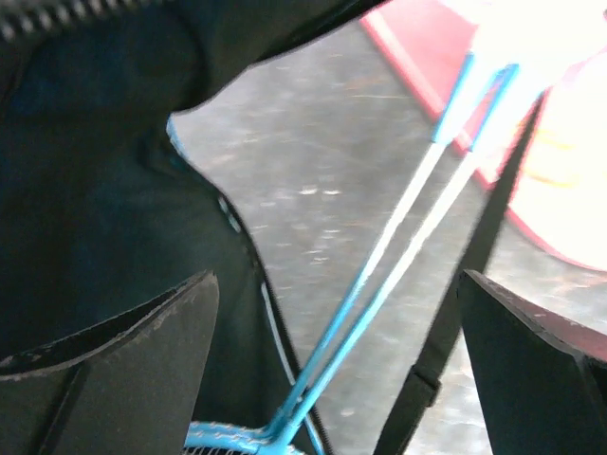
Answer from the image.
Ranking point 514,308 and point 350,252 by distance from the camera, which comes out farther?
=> Point 350,252
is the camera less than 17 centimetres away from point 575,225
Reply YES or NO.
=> NO
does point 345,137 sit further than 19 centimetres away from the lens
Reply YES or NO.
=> YES
